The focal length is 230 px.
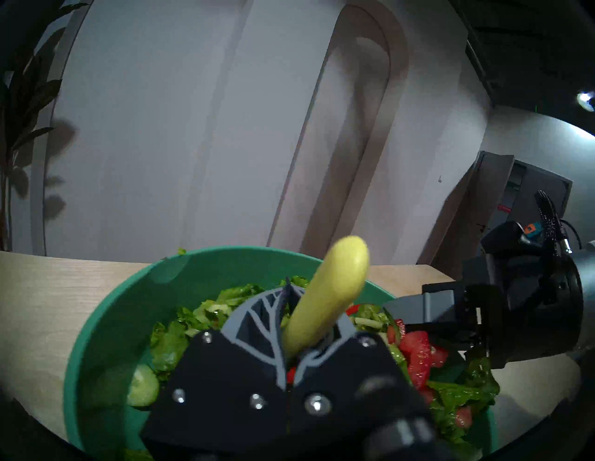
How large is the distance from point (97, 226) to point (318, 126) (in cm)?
154.5

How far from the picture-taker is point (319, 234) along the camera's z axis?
203.3cm

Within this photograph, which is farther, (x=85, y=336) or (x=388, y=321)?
(x=388, y=321)

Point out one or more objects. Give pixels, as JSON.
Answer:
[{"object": "yellow-green utensil", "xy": [332, 289]}]

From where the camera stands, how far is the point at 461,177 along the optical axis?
322.6 cm

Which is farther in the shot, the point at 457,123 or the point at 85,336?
the point at 457,123

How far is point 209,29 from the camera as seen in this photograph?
1.013 meters

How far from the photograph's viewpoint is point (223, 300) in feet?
0.642

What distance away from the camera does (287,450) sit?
0.138 ft

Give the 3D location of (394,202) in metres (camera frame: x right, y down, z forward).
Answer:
(0.985, -0.255, 2.119)

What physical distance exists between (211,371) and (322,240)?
2036 millimetres

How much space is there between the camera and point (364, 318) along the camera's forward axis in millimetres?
168

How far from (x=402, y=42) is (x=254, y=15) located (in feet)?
4.152

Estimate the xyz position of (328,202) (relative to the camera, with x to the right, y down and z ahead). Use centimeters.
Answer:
(31.0, -22.9, 193.5)

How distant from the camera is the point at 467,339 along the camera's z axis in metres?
0.143

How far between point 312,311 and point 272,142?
1.310 m

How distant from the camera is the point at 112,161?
104.3 centimetres

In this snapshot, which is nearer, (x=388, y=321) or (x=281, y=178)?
(x=388, y=321)
